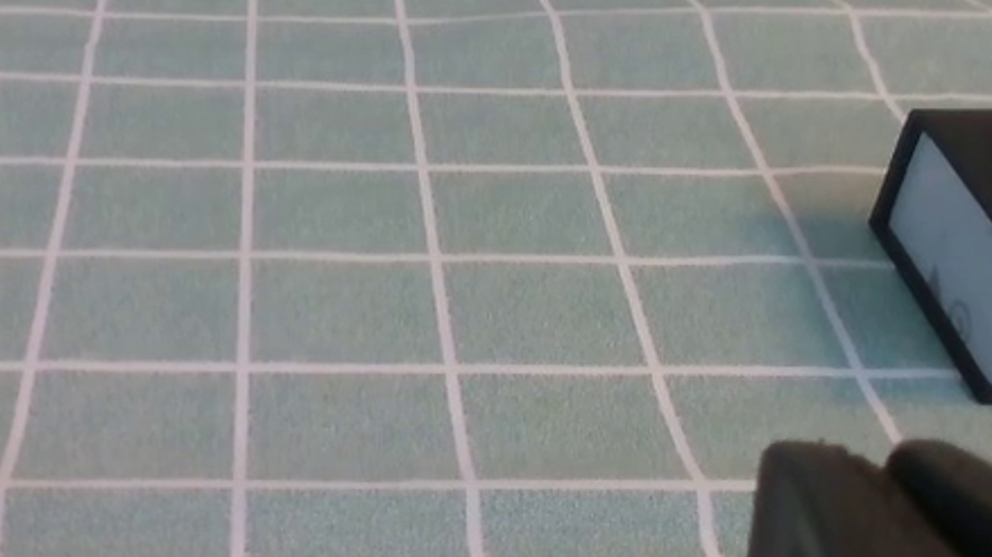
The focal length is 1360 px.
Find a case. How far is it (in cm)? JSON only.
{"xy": [984, 252], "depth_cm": 31.9}
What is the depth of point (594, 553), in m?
0.278
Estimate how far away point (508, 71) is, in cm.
41.9
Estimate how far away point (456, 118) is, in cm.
39.8
